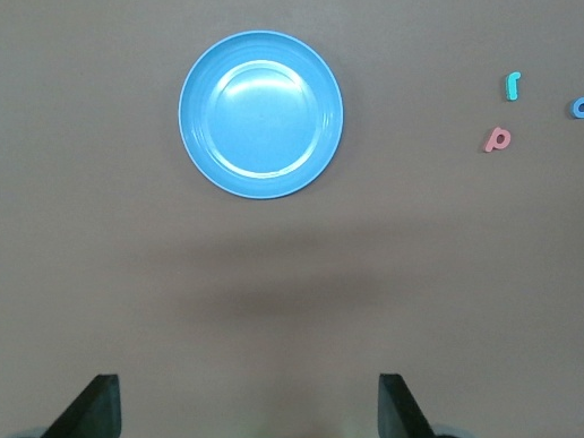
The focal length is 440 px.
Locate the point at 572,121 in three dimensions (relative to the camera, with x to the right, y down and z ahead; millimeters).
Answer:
(352, -122, 557)

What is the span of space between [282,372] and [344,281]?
0.164m

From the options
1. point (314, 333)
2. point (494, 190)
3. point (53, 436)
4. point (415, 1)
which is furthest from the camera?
point (314, 333)

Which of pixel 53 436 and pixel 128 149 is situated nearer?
pixel 53 436

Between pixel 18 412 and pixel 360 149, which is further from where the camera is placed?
pixel 18 412

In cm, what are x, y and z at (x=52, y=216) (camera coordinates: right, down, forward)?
(-32.1, -0.3, 57.5)

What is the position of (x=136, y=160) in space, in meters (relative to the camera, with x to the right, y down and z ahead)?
(-0.201, -0.076, 0.560)

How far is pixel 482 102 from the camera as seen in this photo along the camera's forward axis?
550 mm

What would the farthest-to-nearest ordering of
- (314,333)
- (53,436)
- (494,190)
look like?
1. (314,333)
2. (494,190)
3. (53,436)

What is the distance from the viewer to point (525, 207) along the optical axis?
58.1 centimetres

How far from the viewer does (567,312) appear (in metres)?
0.614

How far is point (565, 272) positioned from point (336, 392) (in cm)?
35.6

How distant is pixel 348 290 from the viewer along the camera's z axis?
60.3cm

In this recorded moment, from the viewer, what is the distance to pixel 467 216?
1.910 feet

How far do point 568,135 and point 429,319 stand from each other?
0.298 metres

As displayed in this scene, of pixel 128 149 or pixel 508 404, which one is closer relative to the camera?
pixel 128 149

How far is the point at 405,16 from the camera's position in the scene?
52.7 centimetres

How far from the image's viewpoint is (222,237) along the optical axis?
1.915 feet

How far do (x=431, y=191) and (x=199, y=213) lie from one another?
0.304 m

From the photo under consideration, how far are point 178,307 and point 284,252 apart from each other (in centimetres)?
16.8

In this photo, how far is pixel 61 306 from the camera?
1.978ft

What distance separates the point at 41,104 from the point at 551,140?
2.131ft

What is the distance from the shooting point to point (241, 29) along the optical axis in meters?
0.528
